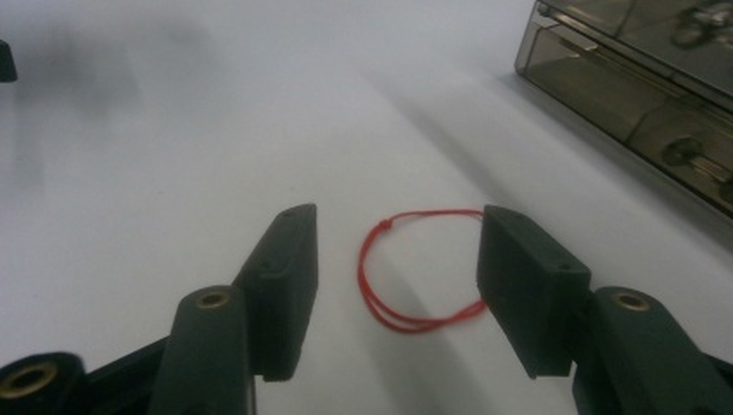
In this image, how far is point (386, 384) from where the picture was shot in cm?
12.3

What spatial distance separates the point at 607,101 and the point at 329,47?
0.171m

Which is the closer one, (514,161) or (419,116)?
(514,161)

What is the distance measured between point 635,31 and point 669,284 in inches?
4.38

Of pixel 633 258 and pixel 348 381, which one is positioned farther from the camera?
pixel 633 258

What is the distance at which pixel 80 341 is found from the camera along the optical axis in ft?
0.428

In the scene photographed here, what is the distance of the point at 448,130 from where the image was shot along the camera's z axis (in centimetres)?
20.3

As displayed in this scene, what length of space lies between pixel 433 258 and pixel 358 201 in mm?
43

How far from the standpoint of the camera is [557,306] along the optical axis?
0.225ft

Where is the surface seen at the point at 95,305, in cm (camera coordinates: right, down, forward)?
(-10.0, 3.6, 13.9)

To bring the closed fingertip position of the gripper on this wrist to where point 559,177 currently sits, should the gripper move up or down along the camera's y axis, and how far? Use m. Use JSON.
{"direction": "up", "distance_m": 0.021}

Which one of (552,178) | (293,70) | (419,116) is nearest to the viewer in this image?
(552,178)

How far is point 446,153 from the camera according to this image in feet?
0.630

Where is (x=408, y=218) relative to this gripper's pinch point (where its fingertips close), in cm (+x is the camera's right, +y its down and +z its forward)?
(1.0, -0.2, 5.3)

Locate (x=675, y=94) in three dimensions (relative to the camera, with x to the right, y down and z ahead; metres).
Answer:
(0.137, -0.050, 0.165)

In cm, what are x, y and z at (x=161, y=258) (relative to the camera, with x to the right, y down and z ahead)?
(-8.3, 2.1, 15.1)

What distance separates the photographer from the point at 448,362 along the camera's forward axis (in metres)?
0.128

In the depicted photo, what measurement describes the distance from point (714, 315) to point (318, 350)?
14.6 centimetres

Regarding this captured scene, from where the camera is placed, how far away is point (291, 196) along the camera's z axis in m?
0.173

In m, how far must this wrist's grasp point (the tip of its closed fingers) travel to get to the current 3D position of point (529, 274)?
0.046

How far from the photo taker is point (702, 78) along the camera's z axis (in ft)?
0.508

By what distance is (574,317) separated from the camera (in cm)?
6.9

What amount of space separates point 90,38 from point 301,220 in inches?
10.88

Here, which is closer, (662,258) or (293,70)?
(662,258)

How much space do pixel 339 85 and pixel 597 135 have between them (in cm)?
14.7

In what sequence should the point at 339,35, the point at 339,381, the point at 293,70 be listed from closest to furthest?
the point at 339,381 < the point at 293,70 < the point at 339,35

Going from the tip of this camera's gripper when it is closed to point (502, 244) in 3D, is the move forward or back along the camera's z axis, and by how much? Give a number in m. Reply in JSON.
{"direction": "back", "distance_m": 0.027}
